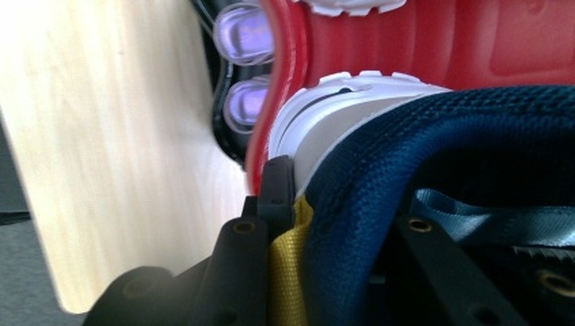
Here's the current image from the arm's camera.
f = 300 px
**Question:** Estimate depth: the surface at x=160, y=245. (in inches) Round it. Answer in a sentence.
**Answer:** The surface at x=160, y=245 sits about 19 inches away.

**Question:** Tell me the distance from the viewpoint to the surface at x=357, y=184. (in inches) Round it. Answer in a sentence.
**Answer:** It's 3 inches away.

**Question:** Estimate depth: the surface at x=144, y=140. (in inches) Round it. Tell me briefly.
**Answer:** 17 inches, roughly.

